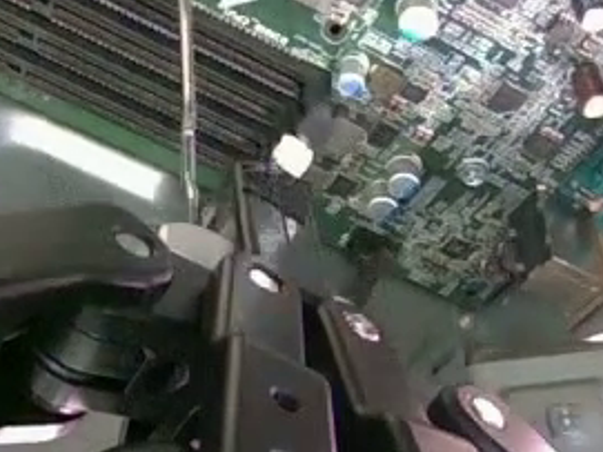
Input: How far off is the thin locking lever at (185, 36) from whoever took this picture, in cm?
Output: 20.1
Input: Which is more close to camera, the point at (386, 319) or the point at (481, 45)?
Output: point at (481, 45)
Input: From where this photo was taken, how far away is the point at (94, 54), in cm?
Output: 20.8
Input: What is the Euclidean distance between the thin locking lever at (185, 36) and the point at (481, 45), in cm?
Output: 6.6
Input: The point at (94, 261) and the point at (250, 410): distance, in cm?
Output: 3.0
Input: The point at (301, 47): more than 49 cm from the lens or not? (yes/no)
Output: No.
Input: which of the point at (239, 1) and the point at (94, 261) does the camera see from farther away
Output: point at (239, 1)
